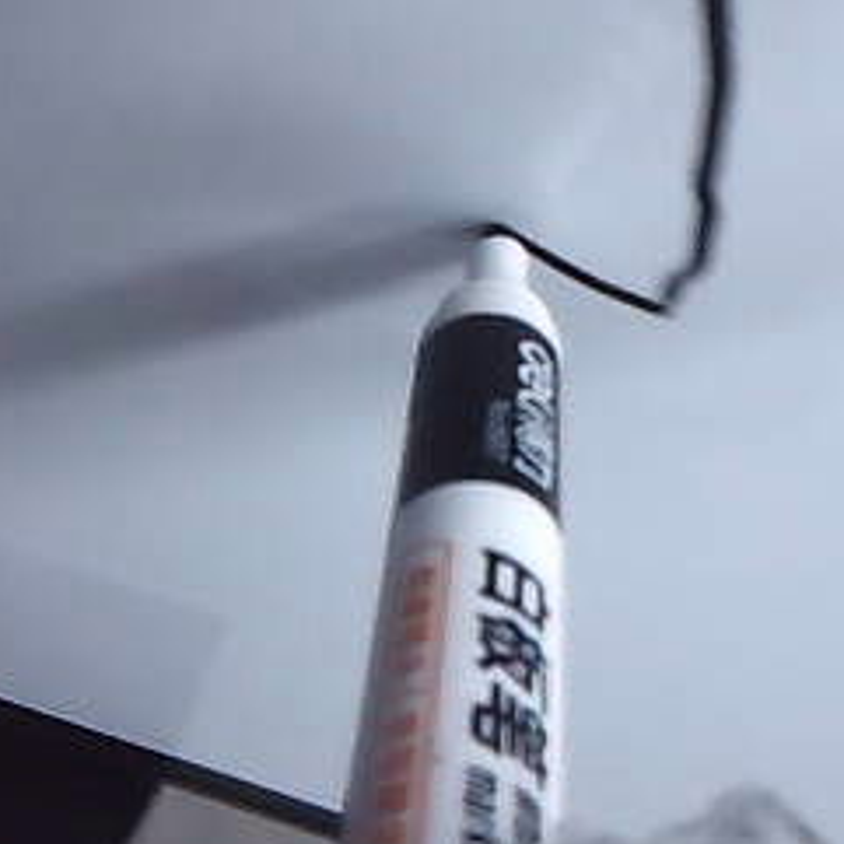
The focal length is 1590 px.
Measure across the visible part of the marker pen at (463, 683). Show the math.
Real size ≈ 1.4 cm
Edges: (371, 671), (562, 696)
Size in pixels = √((562 - 371)² + (696 - 671)²) = 193 px
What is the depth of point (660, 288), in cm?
18.7
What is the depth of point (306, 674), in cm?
31.3
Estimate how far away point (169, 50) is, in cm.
17.8
